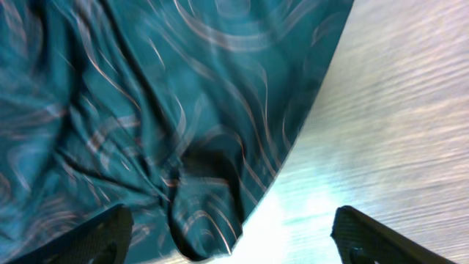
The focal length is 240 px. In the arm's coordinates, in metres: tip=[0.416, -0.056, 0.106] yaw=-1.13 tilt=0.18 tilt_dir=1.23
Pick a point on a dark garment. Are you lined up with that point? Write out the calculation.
Dark garment: pixel (158, 89)
Spot straight below the gripper: (249, 133)
Gap right in the picture ≈ -0.077 m
Gap up in the picture ≈ 0.035 m
Picture right, in the arm's axes = (cos(yaw), sin(yaw)) = (cos(-1.13), sin(-1.13)) = (0.427, -0.904)
Picture up, in the arm's axes = (-sin(yaw), cos(yaw)) = (0.904, 0.427)
Move = gap right × picture right + gap up × picture up = -0.077 × (0.427, -0.904) + 0.035 × (0.904, 0.427) = (-0.001, 0.085) m
New position = tip + move = (0.416, -0.056) + (-0.001, 0.085) = (0.415, 0.029) m
Length of the move = √((-0.001)² + 0.085²) = 0.085 m
Lined up (within 0.02 m)? 0.085 ≥ 0.02, so no
